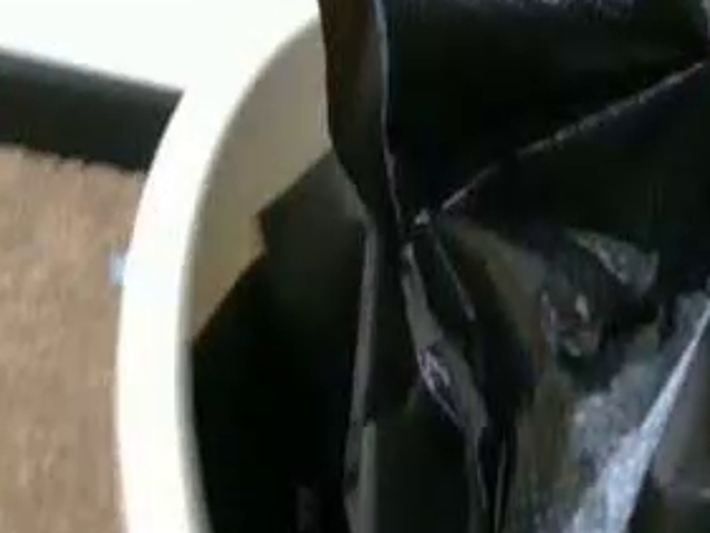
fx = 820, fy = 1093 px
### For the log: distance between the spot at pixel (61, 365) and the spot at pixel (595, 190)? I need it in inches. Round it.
15 in

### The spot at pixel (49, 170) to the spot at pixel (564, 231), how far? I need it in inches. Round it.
About 17 in apart.

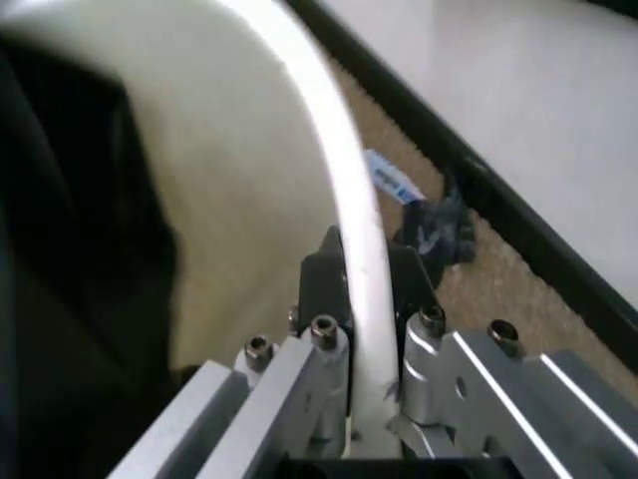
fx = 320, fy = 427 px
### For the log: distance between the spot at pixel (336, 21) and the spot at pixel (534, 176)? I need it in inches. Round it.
10 in

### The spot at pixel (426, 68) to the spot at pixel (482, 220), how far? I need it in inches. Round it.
About 6 in apart.

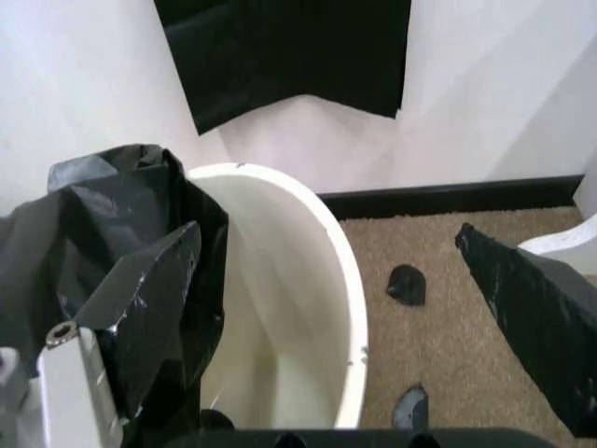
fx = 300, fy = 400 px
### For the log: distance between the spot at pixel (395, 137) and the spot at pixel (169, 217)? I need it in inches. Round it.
16 in

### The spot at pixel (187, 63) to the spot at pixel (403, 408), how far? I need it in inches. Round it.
About 18 in apart.

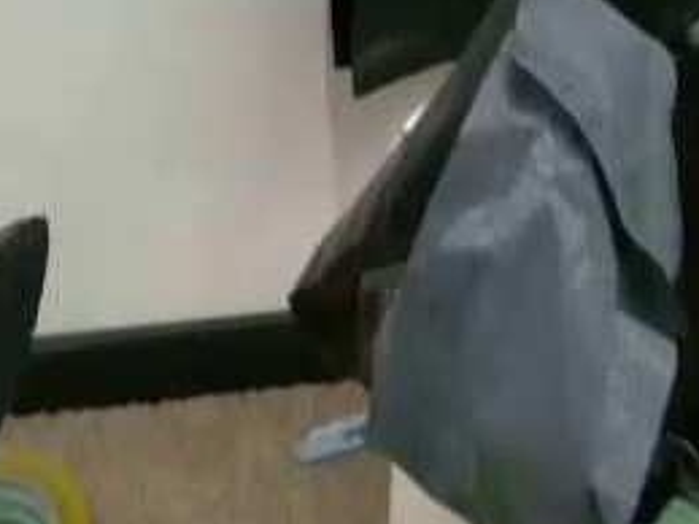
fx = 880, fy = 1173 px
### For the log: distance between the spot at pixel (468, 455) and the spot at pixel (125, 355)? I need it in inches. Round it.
20 in

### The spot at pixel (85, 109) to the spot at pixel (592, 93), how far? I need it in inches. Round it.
About 18 in apart.

